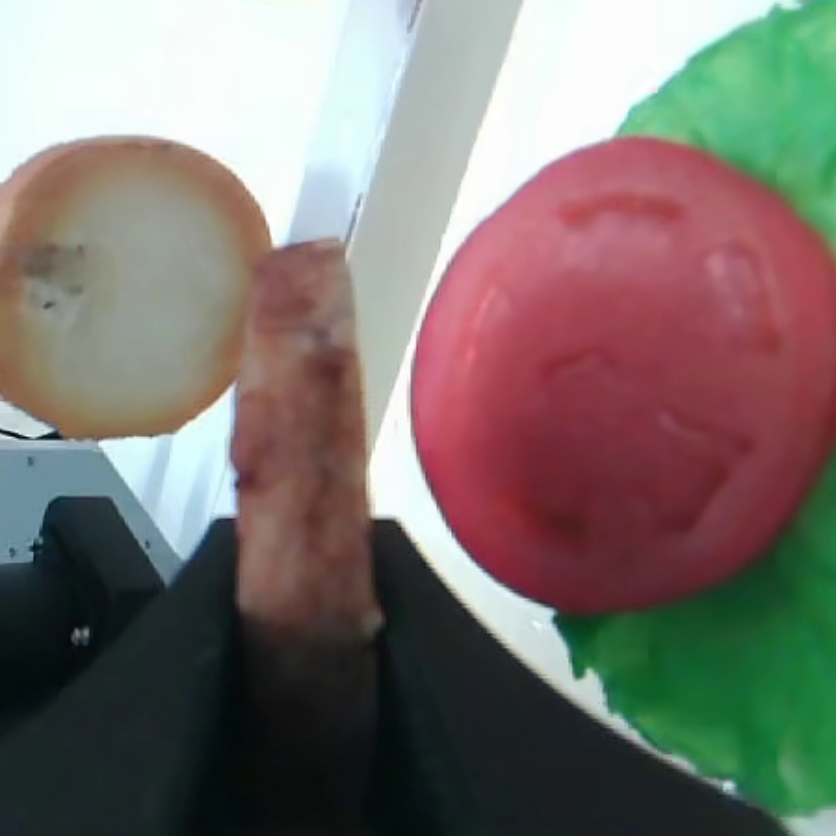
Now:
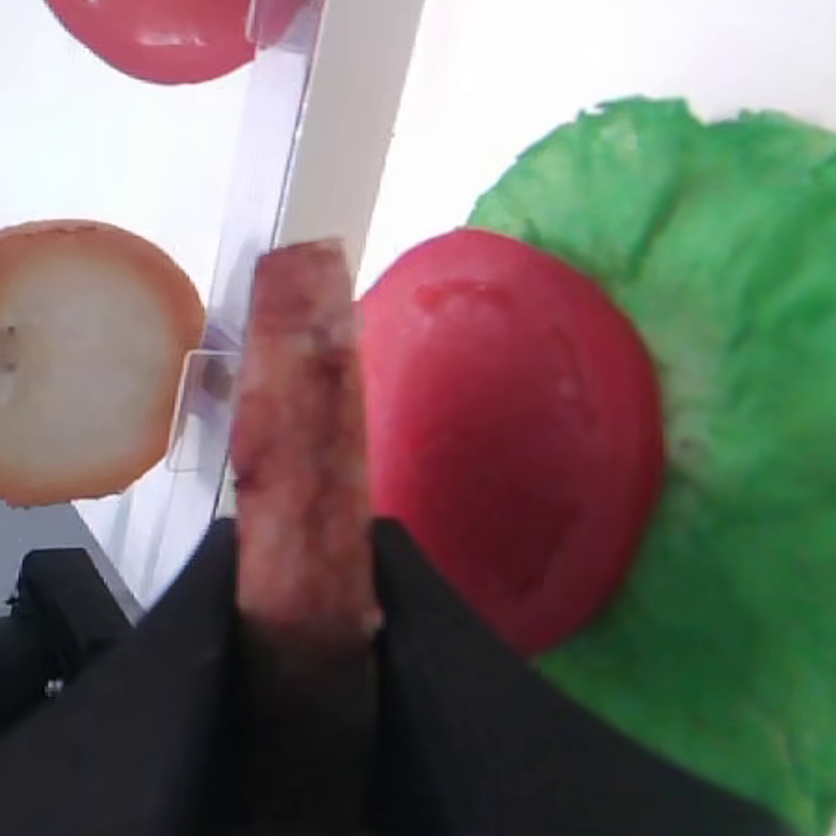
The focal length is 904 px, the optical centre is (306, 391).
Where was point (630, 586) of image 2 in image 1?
[806, 524]
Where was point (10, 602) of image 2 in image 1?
[32, 549]
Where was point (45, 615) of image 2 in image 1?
[72, 563]
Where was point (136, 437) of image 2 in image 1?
[196, 373]
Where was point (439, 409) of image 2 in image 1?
[580, 335]
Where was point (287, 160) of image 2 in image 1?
[389, 78]
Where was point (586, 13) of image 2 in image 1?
out of view
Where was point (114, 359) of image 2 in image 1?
[179, 289]
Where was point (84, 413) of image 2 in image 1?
[146, 344]
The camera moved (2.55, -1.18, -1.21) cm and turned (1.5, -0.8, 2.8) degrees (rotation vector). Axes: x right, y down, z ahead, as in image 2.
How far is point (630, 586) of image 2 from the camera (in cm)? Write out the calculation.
Same point in image 1: (806, 524)
Lens distortion: small
Without the rotation = (806, 524) rotated by (-1.5, 0.8, -2.8) degrees = (831, 524)
Shift in x = 831 - 630 = 201 px
Pixels from centre = 831 - 306 = 525 px
Depth = (focal length * move right - pixels from centre * move ahead) / shift = (904 * 2.55 - 525 * (-1.21)) / 201 = (2305.2 - (-635.25)) / 201 = 2940.45 / 201 = 14.6 cm
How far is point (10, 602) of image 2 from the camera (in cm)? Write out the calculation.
Same point in image 1: (32, 549)
Lens distortion: small
Without the rotation = (32, 549) rotated by (-1.5, 0.8, -2.8) degrees = (53, 586)
Shift in x = 53 - 10 = 43 px
Pixels from centre = 53 - 306 = -253 px
Depth = (focal length * move right - pixels from centre * move ahead) / shift = (904 * 2.55 - (-253) * (-1.21)) / 43 = (2305.2 - 306.13) / 43 = 1999.07 / 43 = 46.5 cm
